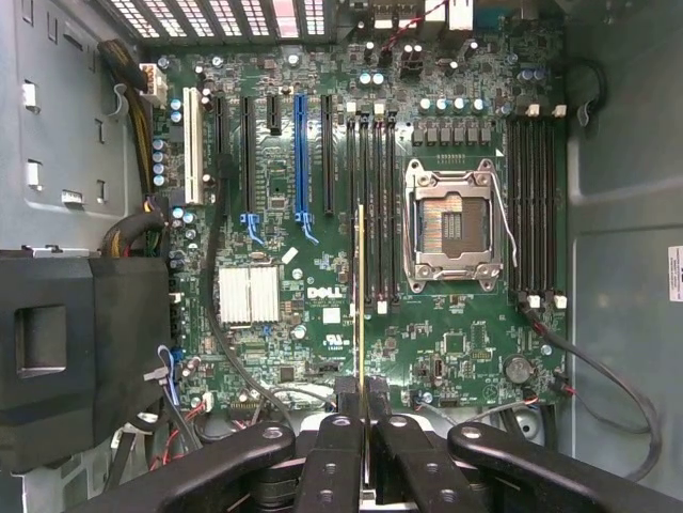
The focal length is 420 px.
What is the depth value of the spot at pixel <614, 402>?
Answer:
roughly 28 cm
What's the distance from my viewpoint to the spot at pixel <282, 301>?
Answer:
roughly 33 cm
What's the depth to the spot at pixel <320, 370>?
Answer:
roughly 33 cm
